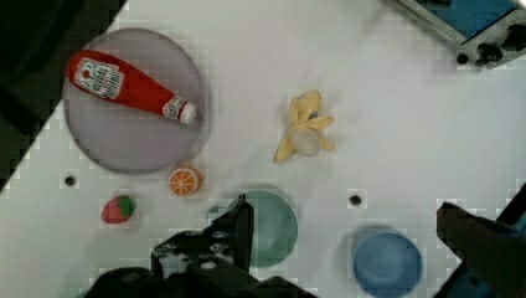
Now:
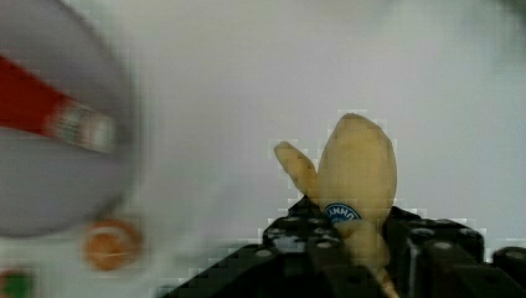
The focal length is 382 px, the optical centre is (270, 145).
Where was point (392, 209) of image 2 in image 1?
on the gripper
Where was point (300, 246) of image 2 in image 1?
on the gripper
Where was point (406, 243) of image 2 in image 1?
on the gripper
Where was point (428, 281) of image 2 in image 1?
on the gripper
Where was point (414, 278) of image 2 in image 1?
on the gripper
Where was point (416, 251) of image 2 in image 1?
on the gripper
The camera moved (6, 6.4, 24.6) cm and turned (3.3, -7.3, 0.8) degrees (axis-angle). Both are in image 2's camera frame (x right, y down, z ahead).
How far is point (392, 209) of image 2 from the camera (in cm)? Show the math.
Match in image 1: it moves with the camera, so can't triangulate
Depth by eye ≈ 15.4 cm
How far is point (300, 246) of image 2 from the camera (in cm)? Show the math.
Match in image 1: it moves with the camera, so can't triangulate
Depth by eye ≈ 11.4 cm
